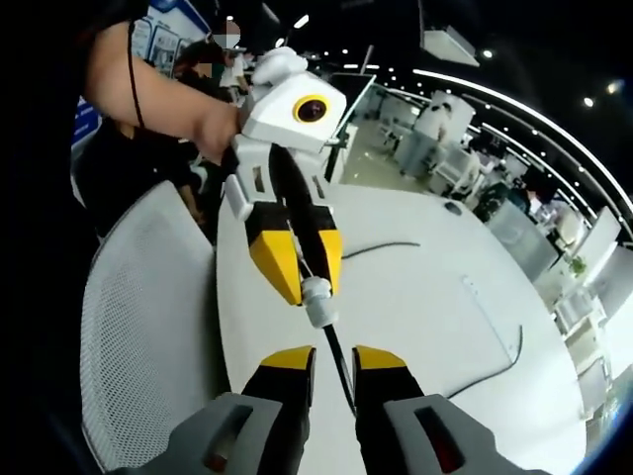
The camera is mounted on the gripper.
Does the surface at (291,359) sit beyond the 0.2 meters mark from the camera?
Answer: No
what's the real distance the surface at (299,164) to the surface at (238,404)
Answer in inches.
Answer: 6.5
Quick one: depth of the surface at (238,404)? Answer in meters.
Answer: 0.050
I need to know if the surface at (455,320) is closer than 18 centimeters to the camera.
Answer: No
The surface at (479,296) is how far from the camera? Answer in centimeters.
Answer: 45.7
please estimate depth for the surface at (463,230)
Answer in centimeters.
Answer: 73.5
